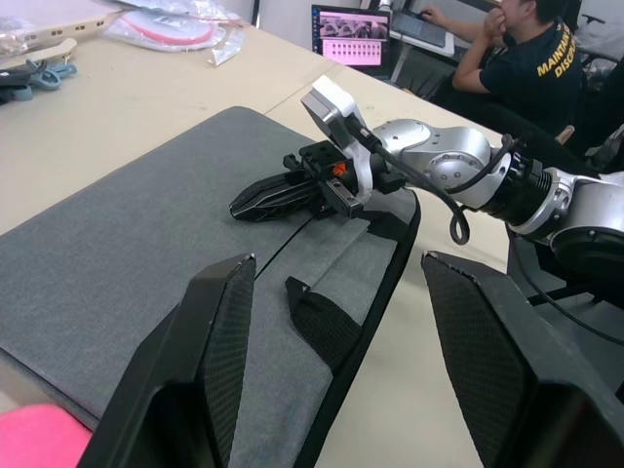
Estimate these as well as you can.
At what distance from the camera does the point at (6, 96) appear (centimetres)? approximately 47.5cm
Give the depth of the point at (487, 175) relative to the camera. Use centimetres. approximately 33.2cm
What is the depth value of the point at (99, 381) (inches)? approximately 9.5in
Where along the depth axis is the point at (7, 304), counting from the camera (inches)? approximately 10.3in
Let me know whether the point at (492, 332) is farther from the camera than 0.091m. no
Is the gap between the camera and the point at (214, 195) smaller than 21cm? no
